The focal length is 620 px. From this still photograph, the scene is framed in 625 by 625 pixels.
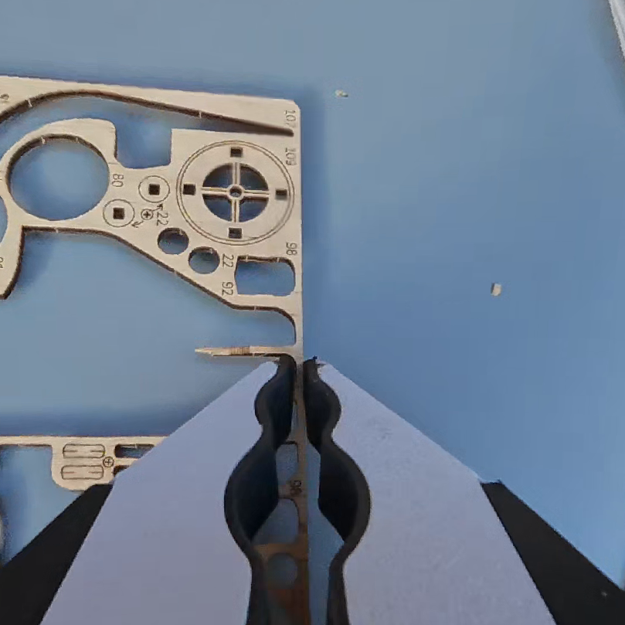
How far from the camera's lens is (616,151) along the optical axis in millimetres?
211

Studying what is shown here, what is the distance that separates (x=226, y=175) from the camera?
18.0 cm

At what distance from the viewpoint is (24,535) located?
0.440ft

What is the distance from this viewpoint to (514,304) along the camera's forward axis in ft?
0.60

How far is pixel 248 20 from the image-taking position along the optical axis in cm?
20.4

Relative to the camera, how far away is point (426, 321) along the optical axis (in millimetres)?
175

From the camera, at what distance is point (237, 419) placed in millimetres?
108

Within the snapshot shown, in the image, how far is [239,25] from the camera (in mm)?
203

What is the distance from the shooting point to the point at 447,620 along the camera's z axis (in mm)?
69
